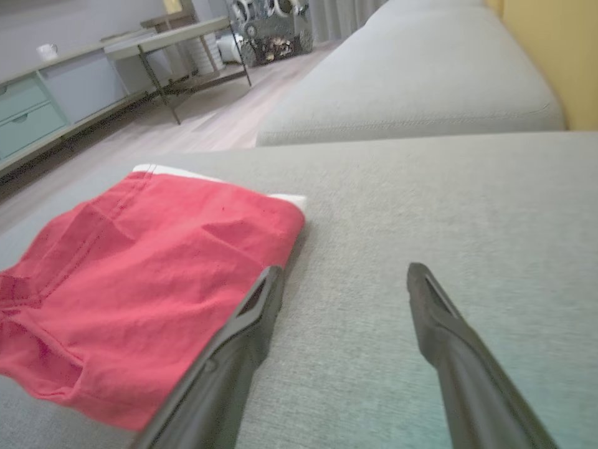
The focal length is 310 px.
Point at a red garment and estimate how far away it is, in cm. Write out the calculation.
Position in the image: (129, 274)
Opposite edges: (27, 391), (211, 180)
Size in pixels = √((211 − 27)² + (391 − 180)²) = 280 px
True size ≈ 15.5 cm
Distance from the camera = focal length × true size / size in pixels = 310 × 15.5 / 280 = 17.2 cm
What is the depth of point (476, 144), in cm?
31.4
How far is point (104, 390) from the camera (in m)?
0.133
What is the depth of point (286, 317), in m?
0.191
